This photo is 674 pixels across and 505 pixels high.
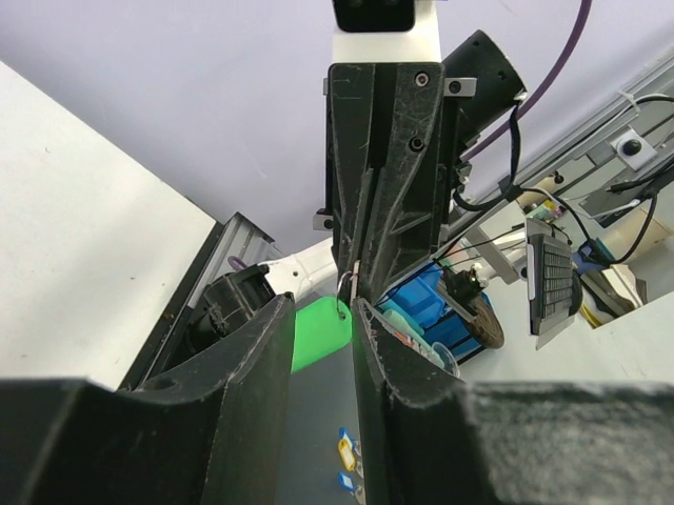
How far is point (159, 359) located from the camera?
50.9 cm

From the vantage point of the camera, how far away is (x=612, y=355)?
2.114 metres

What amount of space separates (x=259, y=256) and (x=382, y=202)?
1.990 feet

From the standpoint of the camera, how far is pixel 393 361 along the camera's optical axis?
0.285 ft

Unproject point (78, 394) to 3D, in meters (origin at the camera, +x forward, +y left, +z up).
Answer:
(0.033, 0.021, -0.011)

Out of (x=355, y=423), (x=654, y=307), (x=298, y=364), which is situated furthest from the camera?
(x=654, y=307)

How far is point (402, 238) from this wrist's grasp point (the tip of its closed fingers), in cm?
9.3

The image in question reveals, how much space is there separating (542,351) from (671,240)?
106.9cm

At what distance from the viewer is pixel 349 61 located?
0.717ft

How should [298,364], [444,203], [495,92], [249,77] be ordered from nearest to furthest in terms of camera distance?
[298,364]
[444,203]
[495,92]
[249,77]

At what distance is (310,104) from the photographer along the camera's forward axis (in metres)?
0.662

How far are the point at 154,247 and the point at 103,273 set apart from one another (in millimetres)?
94

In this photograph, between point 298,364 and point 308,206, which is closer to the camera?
point 298,364

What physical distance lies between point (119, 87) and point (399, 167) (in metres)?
0.651

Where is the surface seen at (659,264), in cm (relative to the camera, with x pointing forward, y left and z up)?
(244.5, -194.3, -4.4)

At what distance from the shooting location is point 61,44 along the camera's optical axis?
63.3cm

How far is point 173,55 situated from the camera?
632 millimetres

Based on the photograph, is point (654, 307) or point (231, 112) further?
point (654, 307)

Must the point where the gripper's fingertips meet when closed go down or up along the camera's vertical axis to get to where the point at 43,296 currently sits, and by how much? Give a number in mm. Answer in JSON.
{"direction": "down", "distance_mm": 26}

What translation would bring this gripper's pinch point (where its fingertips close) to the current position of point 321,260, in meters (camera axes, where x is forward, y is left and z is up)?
(0.381, 0.012, 0.013)

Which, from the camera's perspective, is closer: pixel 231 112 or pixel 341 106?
pixel 341 106

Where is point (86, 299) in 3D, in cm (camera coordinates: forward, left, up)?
(48.4, 29.2, -5.0)

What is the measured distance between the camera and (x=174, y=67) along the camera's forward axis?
2.107ft

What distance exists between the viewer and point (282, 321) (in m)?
0.120

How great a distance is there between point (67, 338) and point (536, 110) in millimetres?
703

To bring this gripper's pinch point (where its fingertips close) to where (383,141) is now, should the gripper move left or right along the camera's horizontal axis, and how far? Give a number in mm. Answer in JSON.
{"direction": "right", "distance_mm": 30}

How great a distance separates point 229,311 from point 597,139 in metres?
0.592
